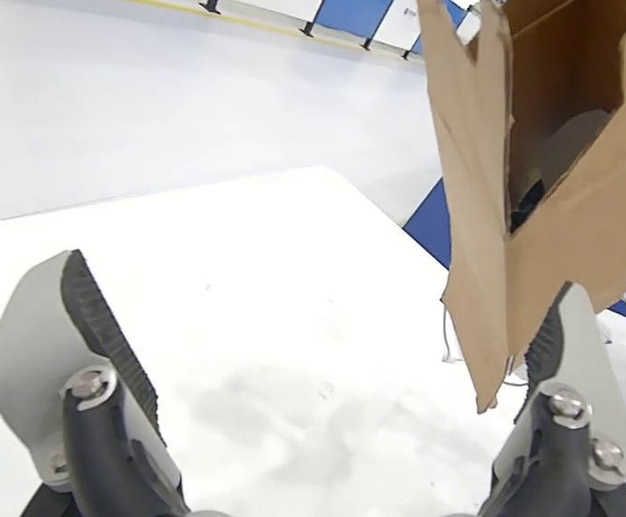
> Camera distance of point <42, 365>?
8.0 cm
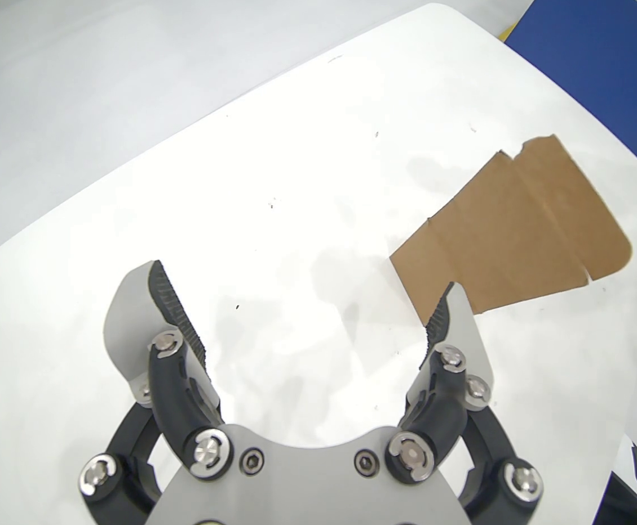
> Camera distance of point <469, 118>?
40.8 cm
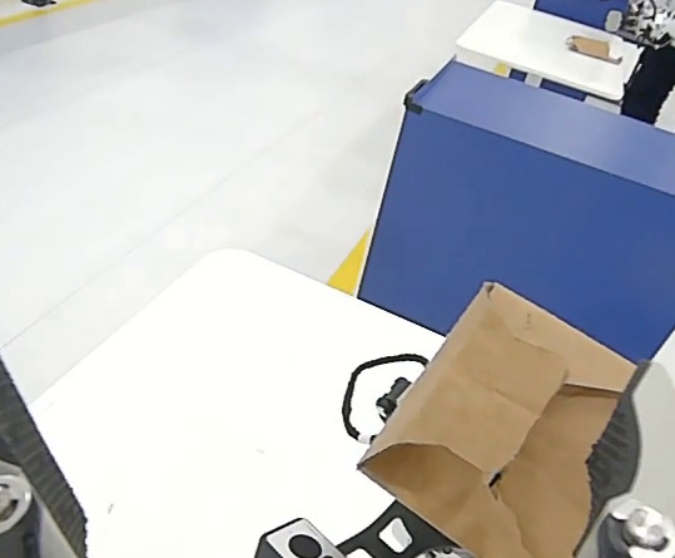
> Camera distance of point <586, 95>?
205.7 cm
